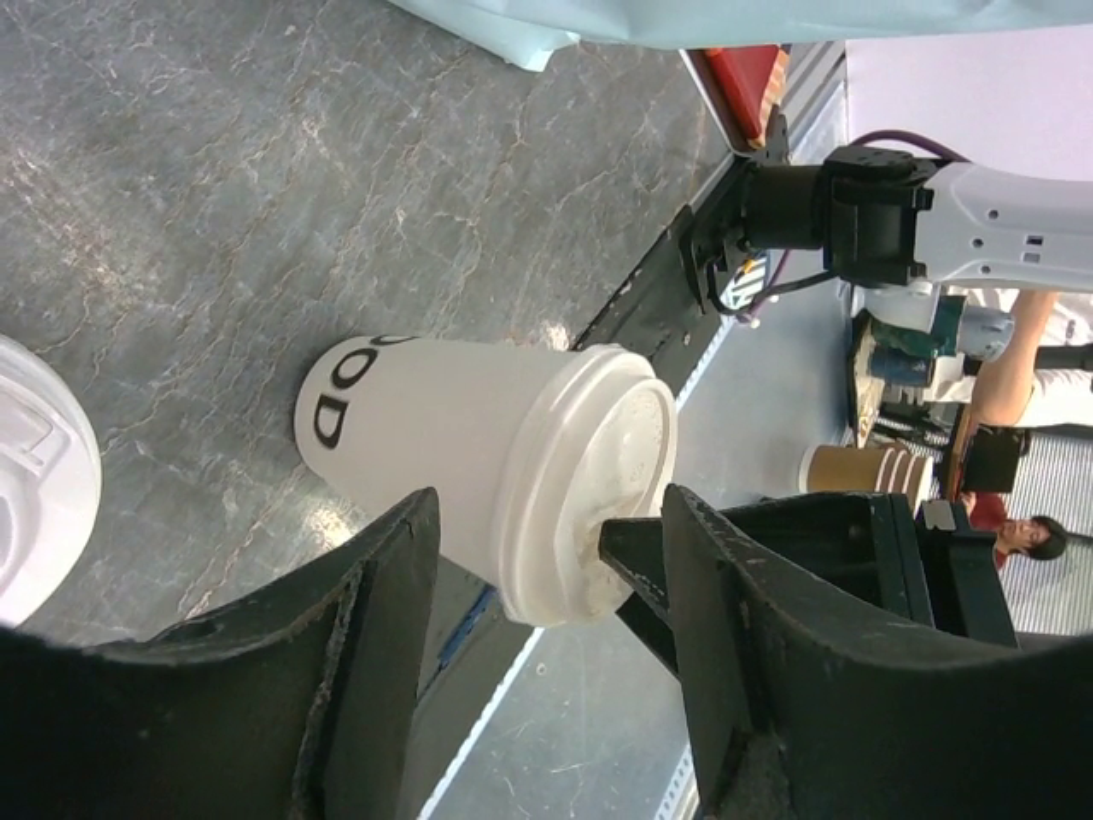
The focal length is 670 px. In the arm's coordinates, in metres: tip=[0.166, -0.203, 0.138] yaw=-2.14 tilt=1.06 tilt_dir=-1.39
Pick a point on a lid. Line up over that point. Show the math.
Lid: pixel (52, 470)
Spot straight below the gripper: (243, 410)
Gap right in the image ~ -0.063 m
Gap up in the image ~ 0.000 m
Image right, in the arm's axes = (cos(yaw), sin(yaw)) = (cos(-2.14), sin(-2.14)) = (-0.539, -0.842)
Image up, in the arm's axes = (-sin(yaw), cos(yaw)) = (0.842, -0.539)
Move = gap right * image right + gap up * image up = -0.063 * (-0.539, -0.842) + 0.000 * (0.842, -0.539) = (0.034, 0.053) m
Target = tip + move = (0.166, -0.203) + (0.034, 0.053) = (0.200, -0.150) m
Distance to move = sqrt(0.034**2 + 0.053**2) = 0.063 m
Lined up before moving (within 0.02 m)? 0.063 >= 0.02, so no
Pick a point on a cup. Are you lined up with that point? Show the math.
Cup: pixel (537, 443)
Spot straight below the gripper: (243, 410)
Gap right in the image ~ 0.019 m
Gap up in the image ~ 0.004 m
Image right, in the arm's axes = (cos(yaw), sin(yaw)) = (cos(-2.14), sin(-2.14)) = (-0.539, -0.842)
Image up, in the arm's axes = (-sin(yaw), cos(yaw)) = (0.842, -0.539)
Move = gap right * image right + gap up * image up = 0.019 * (-0.539, -0.842) + 0.004 * (0.842, -0.539) = (-0.007, -0.018) m
Target = tip + move = (0.166, -0.203) + (-0.007, -0.018) = (0.159, -0.221) m
Distance to move = sqrt((-0.007)**2 + (-0.018)**2) = 0.019 m
Lined up (within 0.02 m)? 0.019 < 0.02, so yes
